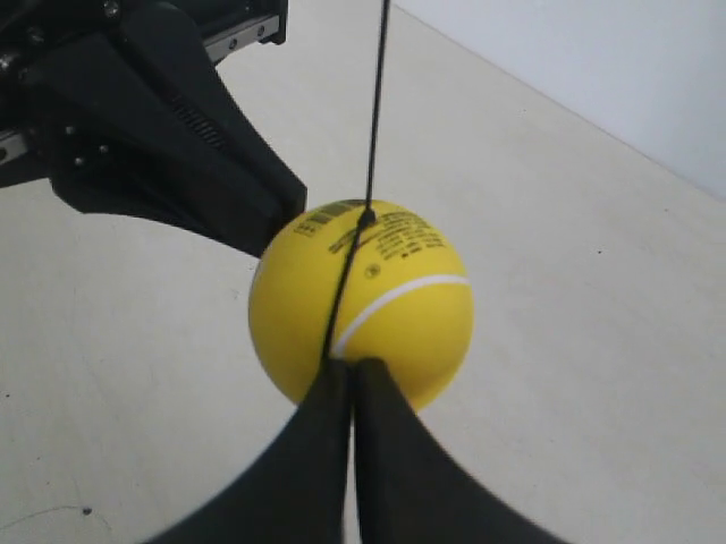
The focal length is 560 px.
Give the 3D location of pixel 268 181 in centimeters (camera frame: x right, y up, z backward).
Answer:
(-2.4, 1.7, -14.4)

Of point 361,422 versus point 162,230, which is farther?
point 162,230

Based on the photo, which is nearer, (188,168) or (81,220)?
(188,168)

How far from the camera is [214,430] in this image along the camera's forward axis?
282 millimetres

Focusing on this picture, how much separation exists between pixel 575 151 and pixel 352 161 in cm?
20.4

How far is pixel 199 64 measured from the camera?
0.481 feet

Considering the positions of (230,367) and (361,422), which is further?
(230,367)

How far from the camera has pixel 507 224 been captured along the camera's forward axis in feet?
1.381

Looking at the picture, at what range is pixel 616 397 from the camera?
1.026 feet

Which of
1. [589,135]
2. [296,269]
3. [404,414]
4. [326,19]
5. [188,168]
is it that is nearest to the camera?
[404,414]

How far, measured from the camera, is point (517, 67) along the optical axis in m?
0.590

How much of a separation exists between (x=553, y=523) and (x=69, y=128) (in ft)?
0.831

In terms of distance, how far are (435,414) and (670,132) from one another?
0.339 metres

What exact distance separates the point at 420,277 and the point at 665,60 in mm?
443

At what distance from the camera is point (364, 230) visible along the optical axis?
0.392 feet

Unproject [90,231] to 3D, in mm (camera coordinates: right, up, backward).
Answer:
(-185, 12, -384)

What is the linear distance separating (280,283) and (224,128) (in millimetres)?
48

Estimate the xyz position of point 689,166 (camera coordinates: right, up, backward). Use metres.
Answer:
(0.274, 0.069, -0.472)

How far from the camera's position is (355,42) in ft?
2.143

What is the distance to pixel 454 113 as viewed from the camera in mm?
543

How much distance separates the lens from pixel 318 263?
0.116 metres

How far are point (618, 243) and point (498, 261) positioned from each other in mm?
97

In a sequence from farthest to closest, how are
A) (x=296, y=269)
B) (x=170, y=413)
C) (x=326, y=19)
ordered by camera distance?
(x=326, y=19), (x=170, y=413), (x=296, y=269)
